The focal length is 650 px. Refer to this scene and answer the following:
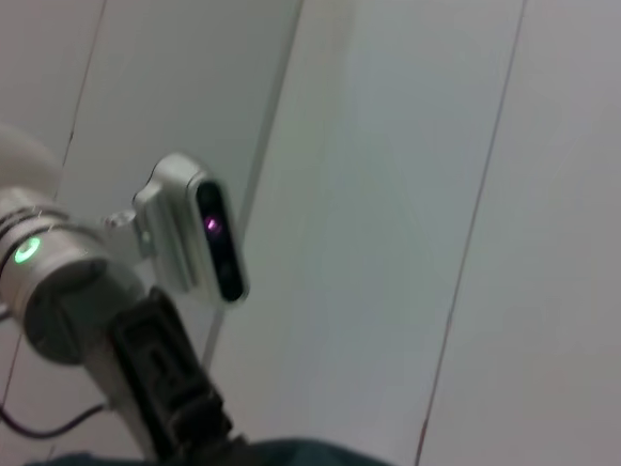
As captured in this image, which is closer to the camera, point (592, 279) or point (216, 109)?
point (592, 279)

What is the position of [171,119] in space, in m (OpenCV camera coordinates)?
(-0.242, -0.199, 1.140)

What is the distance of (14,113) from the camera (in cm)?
111.5

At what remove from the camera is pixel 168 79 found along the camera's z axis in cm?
113.1

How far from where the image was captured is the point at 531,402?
0.424 m

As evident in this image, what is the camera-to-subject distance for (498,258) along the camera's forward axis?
18.68 inches

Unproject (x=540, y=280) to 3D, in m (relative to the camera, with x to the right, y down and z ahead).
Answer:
(0.156, 0.032, 0.438)

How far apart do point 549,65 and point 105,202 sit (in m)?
0.865

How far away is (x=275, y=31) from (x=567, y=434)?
0.898 metres

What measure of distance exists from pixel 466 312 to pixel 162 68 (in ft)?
2.669

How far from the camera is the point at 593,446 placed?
381 mm

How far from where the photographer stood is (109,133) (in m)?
1.143

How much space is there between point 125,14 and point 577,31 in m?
0.860

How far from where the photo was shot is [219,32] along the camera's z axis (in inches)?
44.25

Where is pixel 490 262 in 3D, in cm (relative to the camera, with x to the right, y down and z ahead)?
(13.4, 2.2, 48.1)

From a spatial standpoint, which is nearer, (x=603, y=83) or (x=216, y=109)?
(x=603, y=83)

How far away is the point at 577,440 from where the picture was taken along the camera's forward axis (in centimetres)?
39.0

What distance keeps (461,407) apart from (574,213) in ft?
0.536

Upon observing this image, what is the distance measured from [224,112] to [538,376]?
0.839m

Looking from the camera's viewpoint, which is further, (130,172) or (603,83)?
(130,172)

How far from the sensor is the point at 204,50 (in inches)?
44.24
